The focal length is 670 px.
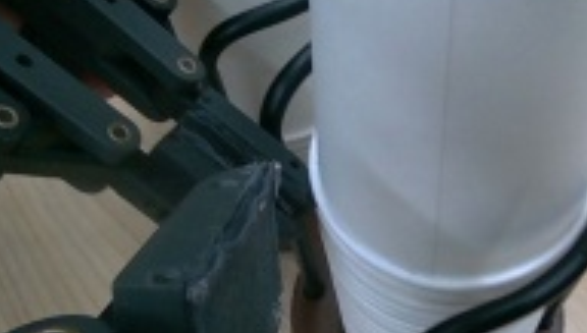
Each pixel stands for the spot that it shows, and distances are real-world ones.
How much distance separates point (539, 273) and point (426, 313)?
33 mm

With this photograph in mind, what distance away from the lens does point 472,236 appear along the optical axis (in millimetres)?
141

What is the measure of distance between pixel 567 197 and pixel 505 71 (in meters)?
0.044

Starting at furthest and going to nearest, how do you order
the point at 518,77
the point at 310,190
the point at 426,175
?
the point at 310,190
the point at 426,175
the point at 518,77

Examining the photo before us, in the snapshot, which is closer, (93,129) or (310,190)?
(93,129)

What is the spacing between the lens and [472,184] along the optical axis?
5.07 inches

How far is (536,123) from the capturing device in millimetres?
117

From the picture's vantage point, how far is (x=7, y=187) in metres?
0.334

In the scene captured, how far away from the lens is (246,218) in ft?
0.280

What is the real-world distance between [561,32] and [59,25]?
0.130m

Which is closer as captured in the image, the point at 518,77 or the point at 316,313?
the point at 518,77

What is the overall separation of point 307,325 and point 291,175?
4.11 inches

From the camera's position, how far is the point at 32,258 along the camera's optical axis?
0.311 meters

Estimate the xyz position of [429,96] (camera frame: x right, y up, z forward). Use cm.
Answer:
(2.4, 1.2, 11.6)

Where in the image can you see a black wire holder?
[512,297]

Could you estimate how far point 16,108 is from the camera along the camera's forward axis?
0.142 meters

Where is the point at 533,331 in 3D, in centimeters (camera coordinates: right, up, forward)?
(8.5, -5.9, 22.5)

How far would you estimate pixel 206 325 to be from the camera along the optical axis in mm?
71
